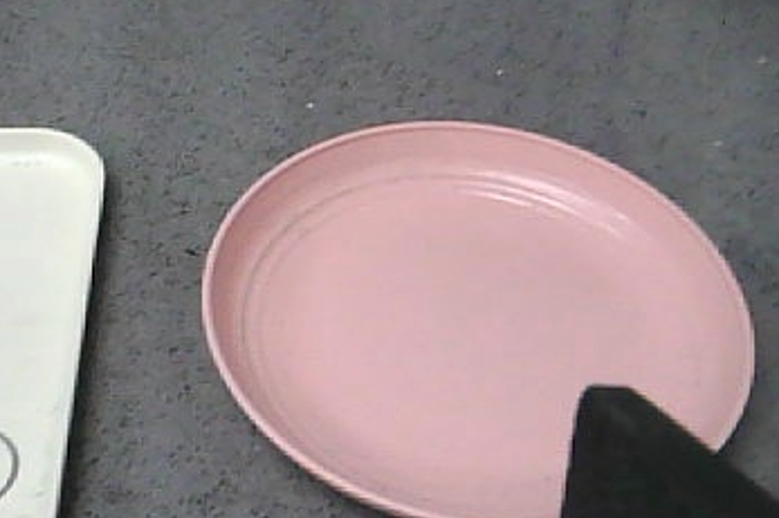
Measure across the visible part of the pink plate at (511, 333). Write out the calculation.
Physical size ≈ 19.3 cm
Edges: (206, 283), (751, 373)
Apparent size = √((751 - 206)² + (373 - 283)²) = 552 px
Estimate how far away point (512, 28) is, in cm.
58.9
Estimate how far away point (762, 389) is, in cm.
41.2
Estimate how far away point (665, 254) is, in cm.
43.4
